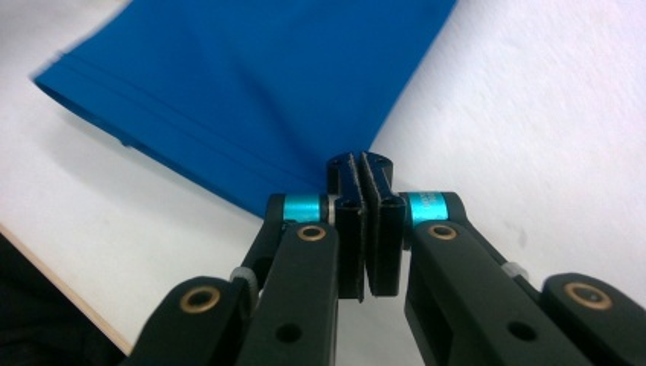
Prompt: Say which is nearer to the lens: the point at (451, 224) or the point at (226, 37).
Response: the point at (451, 224)

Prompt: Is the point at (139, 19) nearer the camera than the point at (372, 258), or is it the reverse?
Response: the point at (372, 258)

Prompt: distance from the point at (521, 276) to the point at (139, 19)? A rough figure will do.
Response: ~237mm

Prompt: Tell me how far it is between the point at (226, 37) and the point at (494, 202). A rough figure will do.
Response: ~164mm

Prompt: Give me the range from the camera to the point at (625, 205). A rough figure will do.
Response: ~142mm

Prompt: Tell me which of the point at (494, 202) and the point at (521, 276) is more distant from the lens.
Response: the point at (494, 202)

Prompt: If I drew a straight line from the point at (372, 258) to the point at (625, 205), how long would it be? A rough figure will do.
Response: ~131mm

